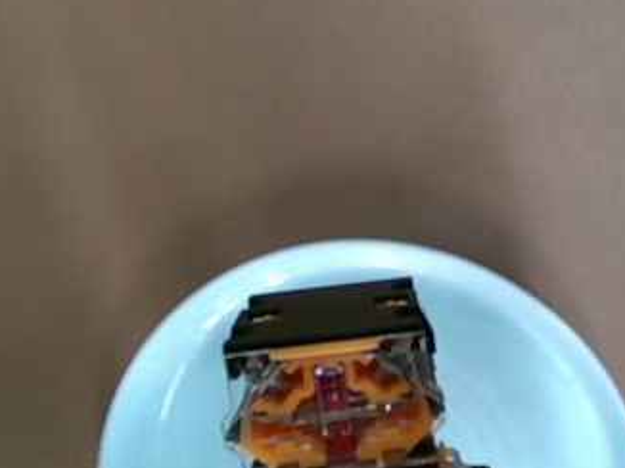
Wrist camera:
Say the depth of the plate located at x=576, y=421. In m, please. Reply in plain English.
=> I'd say 0.235 m.
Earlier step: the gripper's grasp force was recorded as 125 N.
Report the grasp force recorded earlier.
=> The recorded grasp force was 125 N.
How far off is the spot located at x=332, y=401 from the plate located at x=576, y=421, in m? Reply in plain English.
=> approx 0.143 m
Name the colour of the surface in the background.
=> Brown
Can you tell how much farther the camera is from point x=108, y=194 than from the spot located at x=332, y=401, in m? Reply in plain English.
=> Just about 0.147 m.
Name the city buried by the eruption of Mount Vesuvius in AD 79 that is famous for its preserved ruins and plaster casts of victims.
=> Pompeii
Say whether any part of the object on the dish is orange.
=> Yes, parts of the object are orange.
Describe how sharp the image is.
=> Soft and slightly blurry
